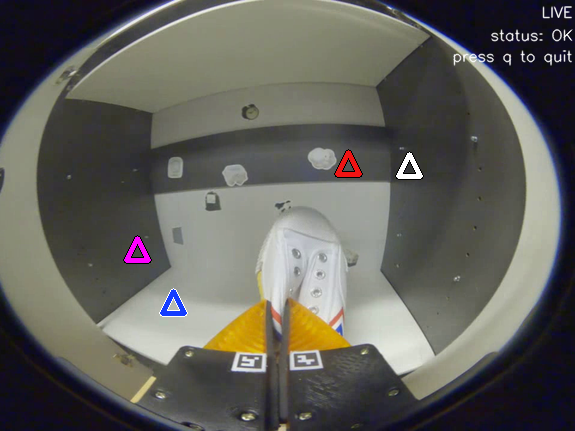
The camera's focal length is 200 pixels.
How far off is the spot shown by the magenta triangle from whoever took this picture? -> approx. 29.0 centimeters
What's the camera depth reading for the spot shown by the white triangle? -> approx. 24.3 centimeters
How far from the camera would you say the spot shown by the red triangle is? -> approx. 32.0 centimeters
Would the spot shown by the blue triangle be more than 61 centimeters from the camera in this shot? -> no
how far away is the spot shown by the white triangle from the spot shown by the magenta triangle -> approx. 50.9 centimeters
